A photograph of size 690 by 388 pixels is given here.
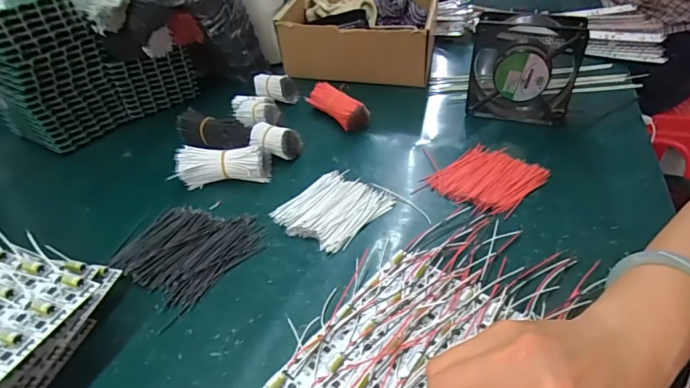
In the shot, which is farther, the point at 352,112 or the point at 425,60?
the point at 425,60

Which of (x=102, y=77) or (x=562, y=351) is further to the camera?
(x=102, y=77)

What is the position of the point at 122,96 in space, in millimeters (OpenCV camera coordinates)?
(-278, -122, 550)

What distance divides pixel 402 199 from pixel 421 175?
43 millimetres

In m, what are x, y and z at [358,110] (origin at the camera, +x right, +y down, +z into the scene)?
(0.018, -0.102, 0.519)

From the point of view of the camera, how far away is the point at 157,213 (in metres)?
0.426

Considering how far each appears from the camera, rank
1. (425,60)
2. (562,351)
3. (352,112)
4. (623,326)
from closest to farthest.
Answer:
(562,351)
(623,326)
(352,112)
(425,60)

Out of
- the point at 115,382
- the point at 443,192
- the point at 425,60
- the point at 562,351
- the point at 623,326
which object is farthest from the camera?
the point at 425,60

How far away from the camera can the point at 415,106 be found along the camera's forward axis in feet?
2.042

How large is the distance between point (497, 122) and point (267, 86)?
31.2 centimetres

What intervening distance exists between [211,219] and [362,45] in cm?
32.0

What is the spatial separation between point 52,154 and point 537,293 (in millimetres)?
548

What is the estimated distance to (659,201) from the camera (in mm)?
394

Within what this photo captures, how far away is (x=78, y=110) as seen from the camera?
0.514 m

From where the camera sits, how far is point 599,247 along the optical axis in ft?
1.185

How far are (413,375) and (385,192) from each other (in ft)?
0.647

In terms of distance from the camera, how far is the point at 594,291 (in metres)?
0.315

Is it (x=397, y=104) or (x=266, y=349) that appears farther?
(x=397, y=104)

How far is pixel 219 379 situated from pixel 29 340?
0.113 m

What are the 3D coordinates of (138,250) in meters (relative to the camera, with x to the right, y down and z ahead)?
(-0.183, 0.051, 0.385)

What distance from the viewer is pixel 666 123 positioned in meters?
0.995

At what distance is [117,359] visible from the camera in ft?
1.011

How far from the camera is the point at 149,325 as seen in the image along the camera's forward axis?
1.083ft
